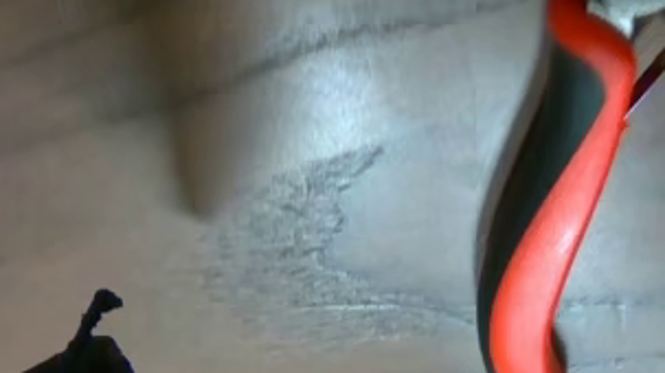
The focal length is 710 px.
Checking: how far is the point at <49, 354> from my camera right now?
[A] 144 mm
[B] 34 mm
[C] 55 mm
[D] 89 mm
A
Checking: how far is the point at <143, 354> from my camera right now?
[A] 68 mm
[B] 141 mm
B
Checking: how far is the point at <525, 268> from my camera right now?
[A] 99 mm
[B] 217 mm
A
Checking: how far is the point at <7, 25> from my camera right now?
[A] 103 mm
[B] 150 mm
A
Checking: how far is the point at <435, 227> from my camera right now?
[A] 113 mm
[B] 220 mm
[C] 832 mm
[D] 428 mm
A
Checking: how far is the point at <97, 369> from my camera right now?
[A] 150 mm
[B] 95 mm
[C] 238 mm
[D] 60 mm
B
